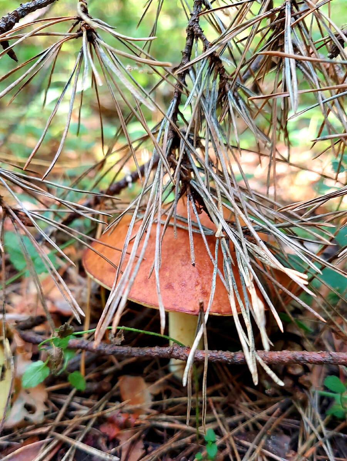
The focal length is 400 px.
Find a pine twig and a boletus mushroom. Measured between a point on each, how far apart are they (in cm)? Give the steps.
Pine twig: pixel (109, 191), depth ≈ 23.9 cm
Boletus mushroom: pixel (171, 274), depth ≈ 16.3 cm
Difference across the image ≈ 5.6 cm
Depth difference = 23.9 - 16.3 = 7.6 cm
Distance = √(difference across the image² + depth difference²) = √(5.6² + 7.6²) = 9.4 cm
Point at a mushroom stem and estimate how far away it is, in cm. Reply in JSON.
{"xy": [182, 335], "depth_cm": 21.0}
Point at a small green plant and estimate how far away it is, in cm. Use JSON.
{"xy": [64, 357], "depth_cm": 17.4}
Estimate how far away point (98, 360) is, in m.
0.214
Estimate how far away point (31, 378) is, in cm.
16.2
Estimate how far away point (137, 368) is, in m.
0.212
